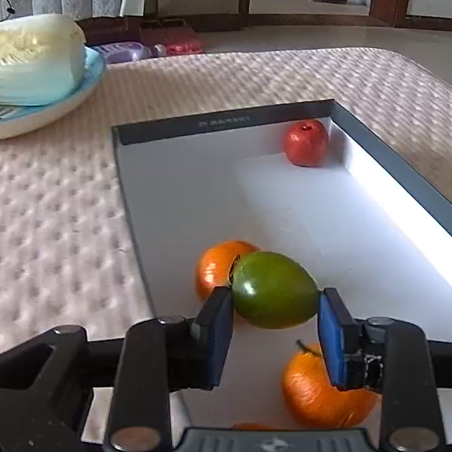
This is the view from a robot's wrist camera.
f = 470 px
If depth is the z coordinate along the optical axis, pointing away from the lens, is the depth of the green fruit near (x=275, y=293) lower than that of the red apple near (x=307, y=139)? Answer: yes
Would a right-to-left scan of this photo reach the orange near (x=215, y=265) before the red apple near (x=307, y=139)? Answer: no
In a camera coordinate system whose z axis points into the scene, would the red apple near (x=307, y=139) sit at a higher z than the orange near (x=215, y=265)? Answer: yes
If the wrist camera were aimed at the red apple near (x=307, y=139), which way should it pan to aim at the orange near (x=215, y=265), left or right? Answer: left
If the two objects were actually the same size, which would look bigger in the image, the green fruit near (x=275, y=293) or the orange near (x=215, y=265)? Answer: the green fruit
